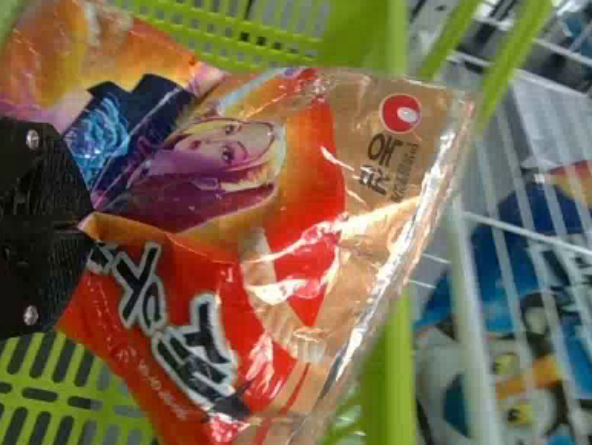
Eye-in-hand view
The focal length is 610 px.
pixel (575, 260) depth (from camera) - 42.9 centimeters
closer to camera (pixel (506, 342) vs pixel (22, 206)) - pixel (22, 206)
camera range to pixel (519, 405) - 42.3 centimeters
pixel (17, 269) distance from lens - 14.5 centimeters
pixel (428, 444) depth (from camera) - 46.2 centimeters
pixel (519, 405) → pixel (428, 444) length - 7.9 centimeters
pixel (419, 379) distance to camera - 48.9 centimeters
line length pixel (575, 260) to pixel (419, 379) - 15.4 centimeters
